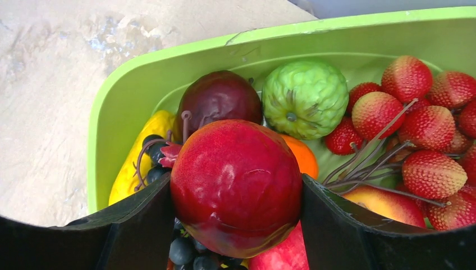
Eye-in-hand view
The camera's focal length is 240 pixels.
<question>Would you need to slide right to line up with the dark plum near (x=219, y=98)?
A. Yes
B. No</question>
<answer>B.</answer>
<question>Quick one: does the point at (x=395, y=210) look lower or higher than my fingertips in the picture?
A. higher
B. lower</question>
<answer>B.</answer>
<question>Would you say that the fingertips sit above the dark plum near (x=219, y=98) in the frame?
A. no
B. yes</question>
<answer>A.</answer>
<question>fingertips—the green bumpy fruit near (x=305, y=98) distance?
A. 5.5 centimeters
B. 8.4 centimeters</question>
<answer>B.</answer>
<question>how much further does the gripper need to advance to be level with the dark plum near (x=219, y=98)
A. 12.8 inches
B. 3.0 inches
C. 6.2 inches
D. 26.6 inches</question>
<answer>B.</answer>
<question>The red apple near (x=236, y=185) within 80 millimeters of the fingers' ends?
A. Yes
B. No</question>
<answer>A.</answer>
